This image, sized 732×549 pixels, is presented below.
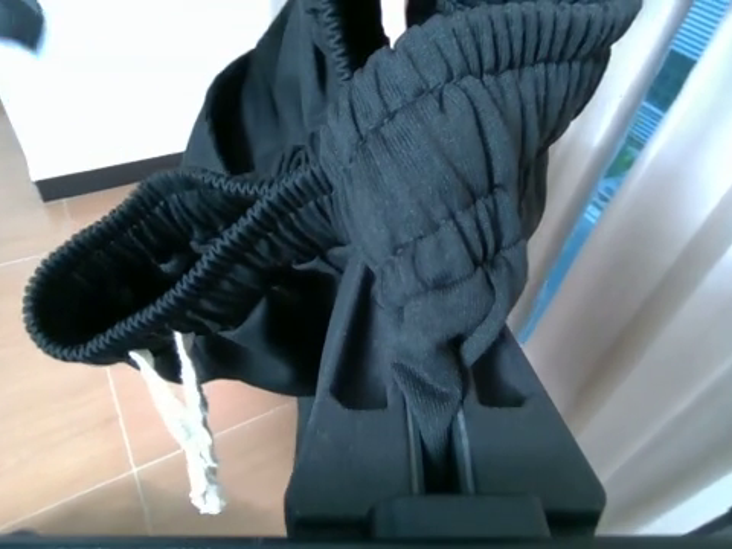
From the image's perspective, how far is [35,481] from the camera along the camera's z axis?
1.045 metres

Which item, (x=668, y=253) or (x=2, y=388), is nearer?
(x=668, y=253)

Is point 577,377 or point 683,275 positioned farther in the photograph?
point 577,377

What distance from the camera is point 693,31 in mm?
536

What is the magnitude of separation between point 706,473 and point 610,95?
2.119 feet

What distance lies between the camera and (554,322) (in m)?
0.942

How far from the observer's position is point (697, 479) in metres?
0.820

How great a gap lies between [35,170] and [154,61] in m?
0.523

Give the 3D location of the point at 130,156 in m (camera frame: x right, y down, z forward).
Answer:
(-0.802, -0.404, 1.672)

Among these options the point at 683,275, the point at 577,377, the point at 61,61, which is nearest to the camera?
the point at 683,275

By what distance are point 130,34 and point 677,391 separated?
161.1 centimetres

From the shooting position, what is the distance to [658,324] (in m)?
0.766

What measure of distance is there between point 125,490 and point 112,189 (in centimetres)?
104.2

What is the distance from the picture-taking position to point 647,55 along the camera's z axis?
1.909 feet

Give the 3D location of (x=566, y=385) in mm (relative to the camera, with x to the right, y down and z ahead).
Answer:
(422, 232, 1014)

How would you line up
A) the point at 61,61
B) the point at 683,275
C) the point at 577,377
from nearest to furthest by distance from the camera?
the point at 683,275
the point at 577,377
the point at 61,61

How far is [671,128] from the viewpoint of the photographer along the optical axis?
1.962 ft

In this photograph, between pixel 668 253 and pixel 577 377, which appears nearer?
pixel 668 253

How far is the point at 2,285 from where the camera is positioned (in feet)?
4.465

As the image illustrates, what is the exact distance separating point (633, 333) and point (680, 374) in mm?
94

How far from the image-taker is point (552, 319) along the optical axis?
941 millimetres

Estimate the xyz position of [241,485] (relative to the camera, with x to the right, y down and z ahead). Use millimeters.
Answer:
(-278, 474, 1096)

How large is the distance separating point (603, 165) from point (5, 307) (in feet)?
4.839
